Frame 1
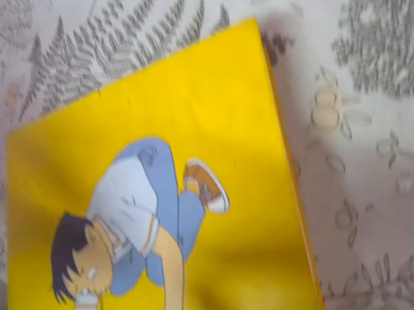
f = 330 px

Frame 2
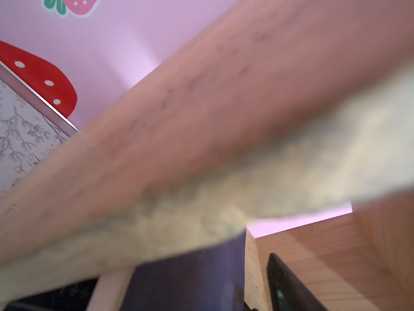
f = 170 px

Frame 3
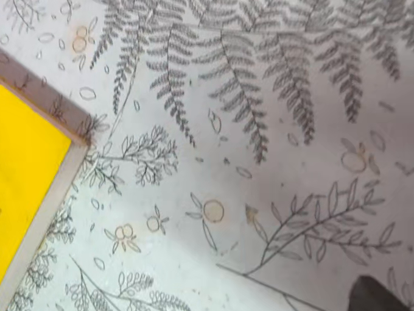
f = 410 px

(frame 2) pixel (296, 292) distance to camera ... 2.5 inches
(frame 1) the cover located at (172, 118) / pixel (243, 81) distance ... 1.3 inches
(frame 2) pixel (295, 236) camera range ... 14.2 inches
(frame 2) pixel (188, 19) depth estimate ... 10.7 inches
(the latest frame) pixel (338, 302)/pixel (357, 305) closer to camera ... pixel (357, 305)
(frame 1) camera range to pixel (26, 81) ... 8.1 inches
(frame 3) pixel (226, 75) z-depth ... 7.0 inches
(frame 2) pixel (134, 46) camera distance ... 11.5 inches
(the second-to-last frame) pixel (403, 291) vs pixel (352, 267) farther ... pixel (352, 267)
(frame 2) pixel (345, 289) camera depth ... 10.6 inches
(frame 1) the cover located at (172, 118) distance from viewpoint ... 5.4 inches
